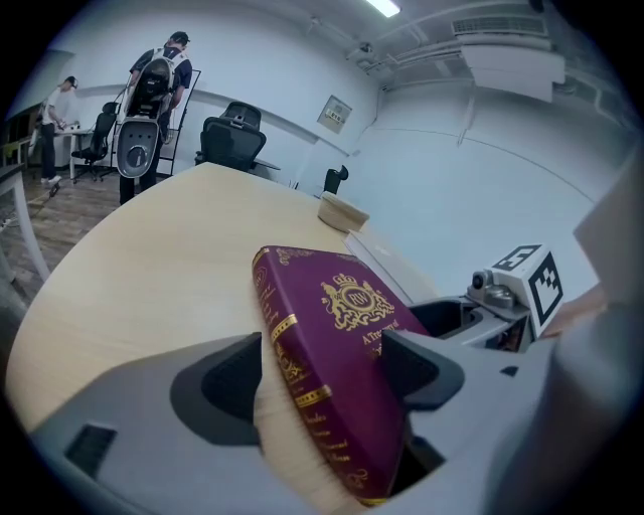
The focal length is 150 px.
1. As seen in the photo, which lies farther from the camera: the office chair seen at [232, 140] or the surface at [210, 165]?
The office chair seen at [232, 140].
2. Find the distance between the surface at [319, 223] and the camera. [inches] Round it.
18 in.
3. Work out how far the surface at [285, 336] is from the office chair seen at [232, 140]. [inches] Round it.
56 in.
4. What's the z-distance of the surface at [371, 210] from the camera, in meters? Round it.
2.05 m.
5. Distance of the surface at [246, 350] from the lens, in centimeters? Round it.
6 cm.
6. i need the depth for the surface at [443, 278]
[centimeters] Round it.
121 cm.
